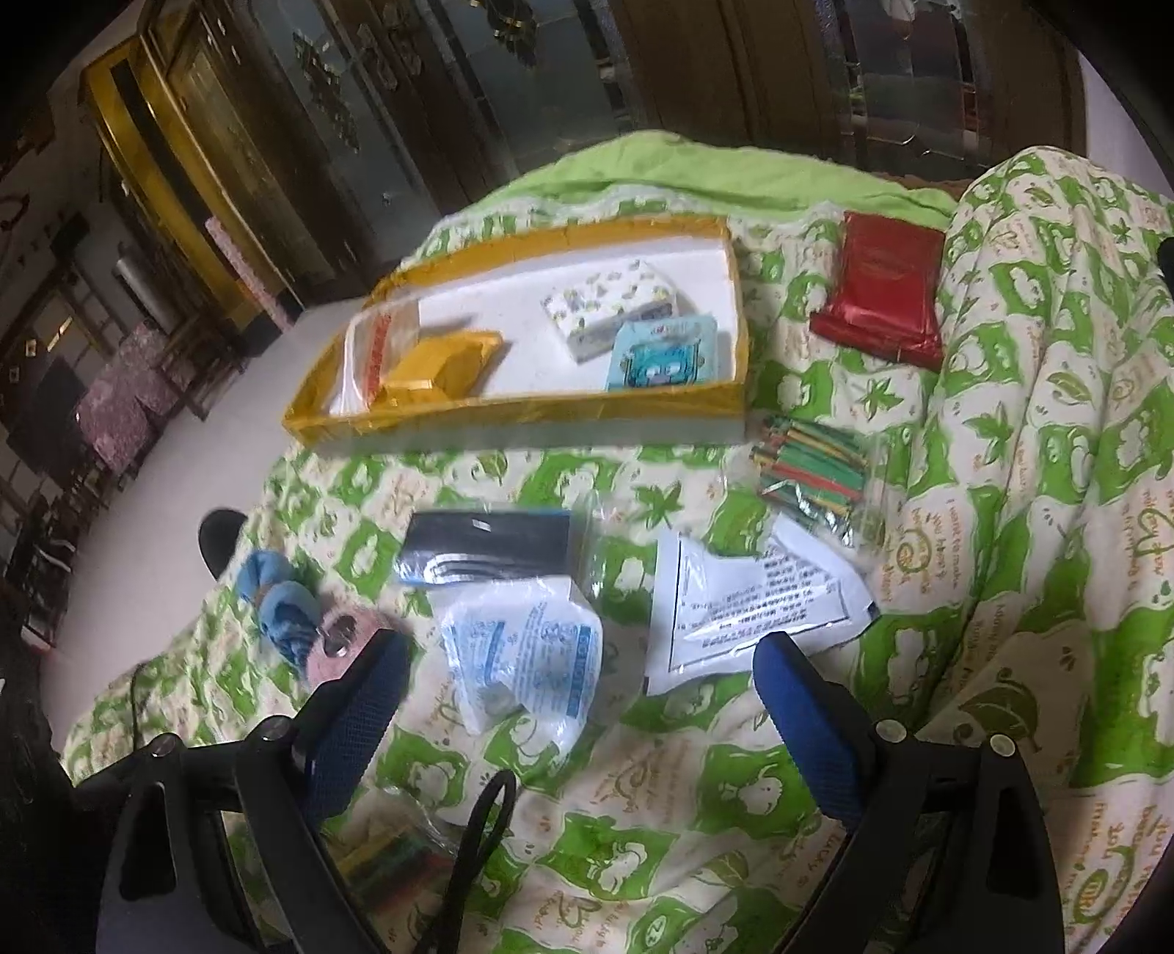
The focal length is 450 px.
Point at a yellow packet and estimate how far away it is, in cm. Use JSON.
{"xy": [441, 364], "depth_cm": 25.6}
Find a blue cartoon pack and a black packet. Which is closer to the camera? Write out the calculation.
Blue cartoon pack: pixel (661, 360), depth ≈ 21.7 cm
Black packet: pixel (492, 544), depth ≈ 18.7 cm
Depths: 18.7 < 21.7
Closer: black packet
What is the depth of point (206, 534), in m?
0.472
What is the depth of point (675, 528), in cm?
18.9
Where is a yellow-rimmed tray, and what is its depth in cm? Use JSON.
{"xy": [514, 412], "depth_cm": 20.2}
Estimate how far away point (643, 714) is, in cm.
15.1
